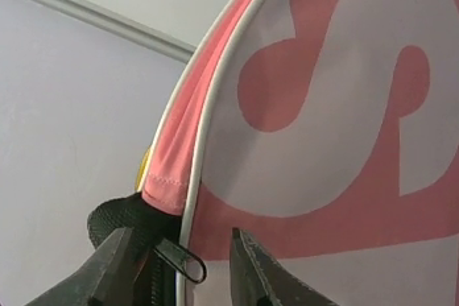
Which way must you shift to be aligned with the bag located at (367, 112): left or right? The bag located at (367, 112)? right.
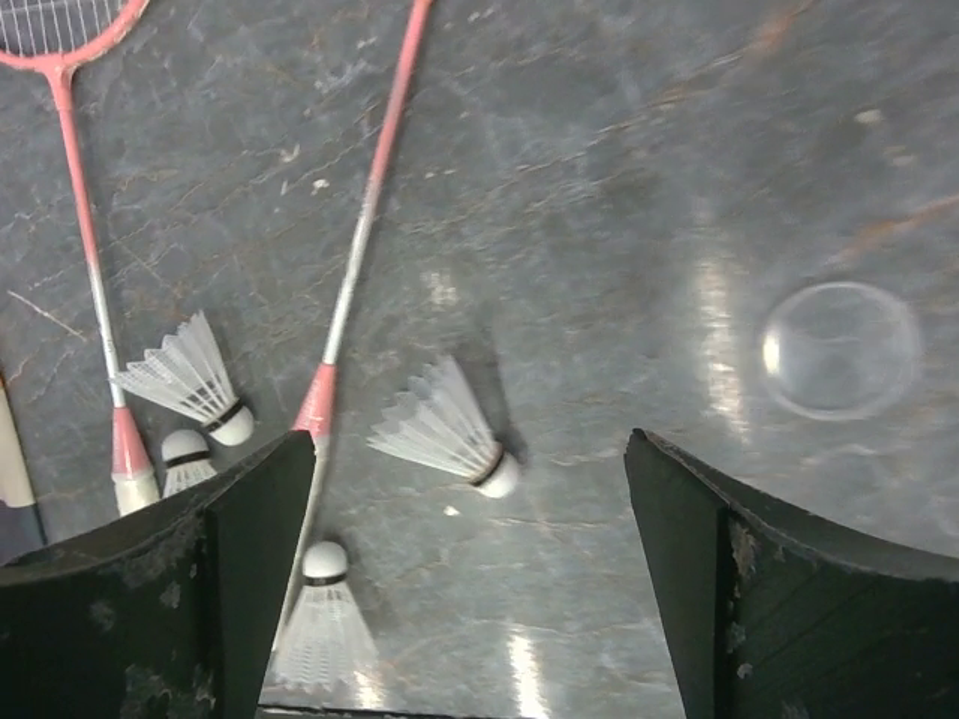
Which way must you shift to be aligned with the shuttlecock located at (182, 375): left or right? The shuttlecock located at (182, 375)? left.
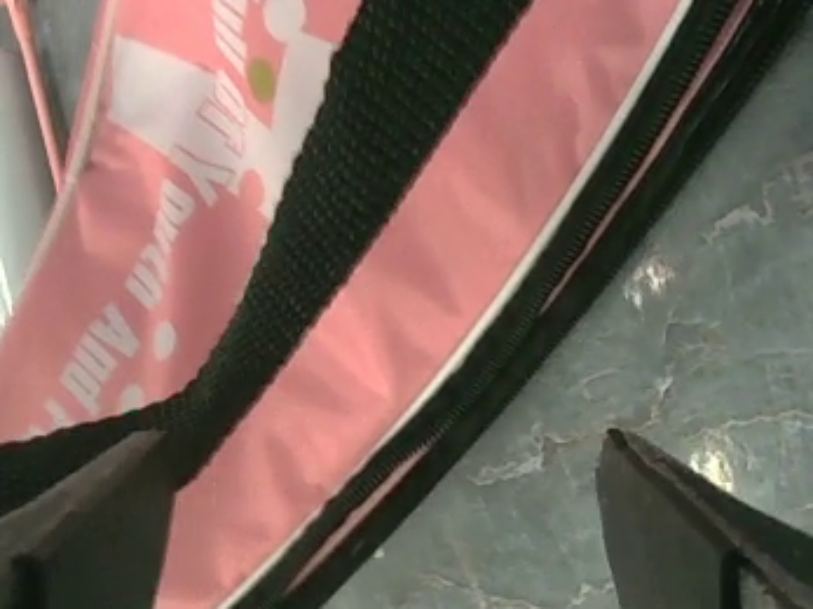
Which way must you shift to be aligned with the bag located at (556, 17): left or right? The bag located at (556, 17)? right.
